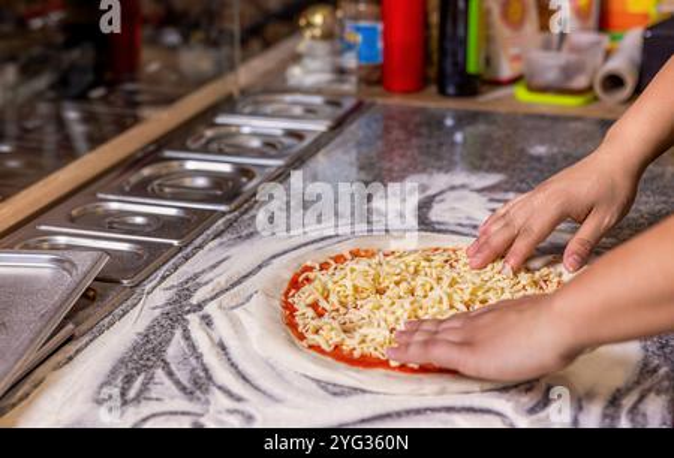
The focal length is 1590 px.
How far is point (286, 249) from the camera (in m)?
1.65
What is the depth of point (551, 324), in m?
1.31
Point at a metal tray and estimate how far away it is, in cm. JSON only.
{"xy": [126, 220], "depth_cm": 174.6}
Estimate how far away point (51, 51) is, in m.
2.44
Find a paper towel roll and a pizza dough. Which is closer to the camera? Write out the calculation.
Paper towel roll: pixel (620, 69), depth ≈ 209.9 cm
Pizza dough: pixel (330, 368), depth ≈ 139.6 cm
Depths: 139.6 < 209.9
Closer: pizza dough
